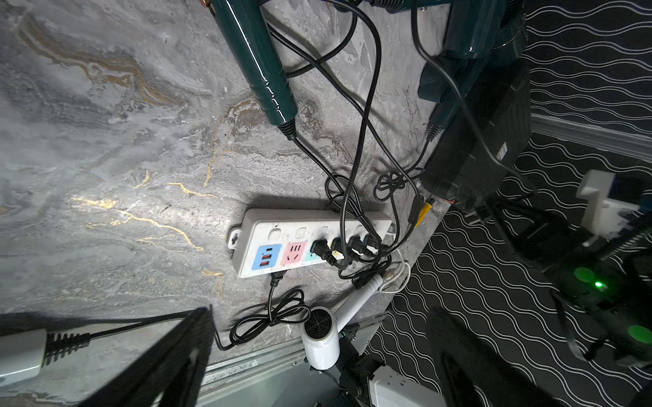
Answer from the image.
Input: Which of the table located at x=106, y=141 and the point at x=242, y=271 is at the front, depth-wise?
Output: the table located at x=106, y=141
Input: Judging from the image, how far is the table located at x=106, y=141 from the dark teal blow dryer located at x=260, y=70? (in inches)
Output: 5 inches
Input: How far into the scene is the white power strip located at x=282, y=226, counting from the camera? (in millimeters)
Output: 277 millimeters
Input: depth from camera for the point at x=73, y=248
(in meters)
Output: 0.19 meters
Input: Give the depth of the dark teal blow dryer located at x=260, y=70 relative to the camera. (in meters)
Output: 0.18 meters
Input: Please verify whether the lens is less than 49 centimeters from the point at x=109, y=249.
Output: yes
